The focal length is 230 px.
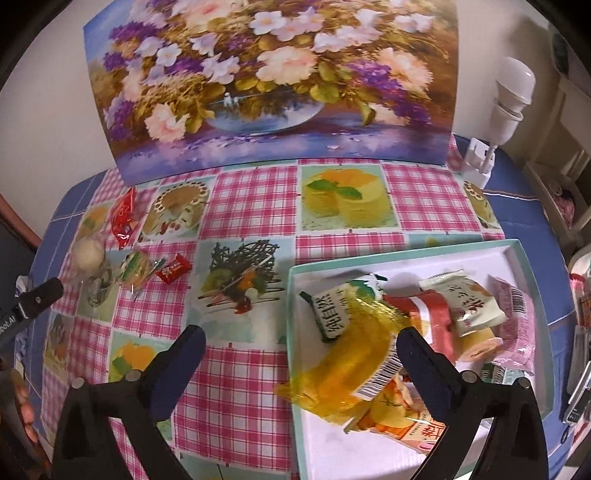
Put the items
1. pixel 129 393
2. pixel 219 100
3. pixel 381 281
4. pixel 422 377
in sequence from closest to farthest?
pixel 129 393 < pixel 422 377 < pixel 381 281 < pixel 219 100

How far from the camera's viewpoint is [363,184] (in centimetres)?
28.8

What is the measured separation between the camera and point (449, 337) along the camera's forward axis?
0.477ft

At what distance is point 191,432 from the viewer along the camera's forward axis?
14.8cm

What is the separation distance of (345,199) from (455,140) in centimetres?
28.4

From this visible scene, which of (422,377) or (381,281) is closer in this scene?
(422,377)

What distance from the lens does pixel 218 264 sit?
248 mm

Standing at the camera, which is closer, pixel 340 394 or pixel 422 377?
pixel 422 377

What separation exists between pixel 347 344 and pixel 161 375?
120 millimetres

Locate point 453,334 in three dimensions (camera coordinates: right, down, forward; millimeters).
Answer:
(131, 75, 145)

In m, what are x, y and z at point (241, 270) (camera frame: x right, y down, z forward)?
(-0.058, 0.033, 0.240)

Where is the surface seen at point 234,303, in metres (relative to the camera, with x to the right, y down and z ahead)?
(-0.062, 0.063, 0.221)

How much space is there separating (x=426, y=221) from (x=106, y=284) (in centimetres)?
44.9

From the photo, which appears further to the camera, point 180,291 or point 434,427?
point 180,291

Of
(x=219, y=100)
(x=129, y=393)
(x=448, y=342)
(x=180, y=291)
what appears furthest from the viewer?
(x=219, y=100)

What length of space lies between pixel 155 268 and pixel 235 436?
0.208 meters

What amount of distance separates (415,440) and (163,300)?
0.939ft

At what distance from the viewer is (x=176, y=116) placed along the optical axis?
0.281 m

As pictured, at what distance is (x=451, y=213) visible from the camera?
0.821 ft

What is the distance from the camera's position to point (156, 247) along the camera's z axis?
0.896ft

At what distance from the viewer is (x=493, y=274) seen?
0.197 m

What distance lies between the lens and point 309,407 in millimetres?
127

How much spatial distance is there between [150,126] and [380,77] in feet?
1.149
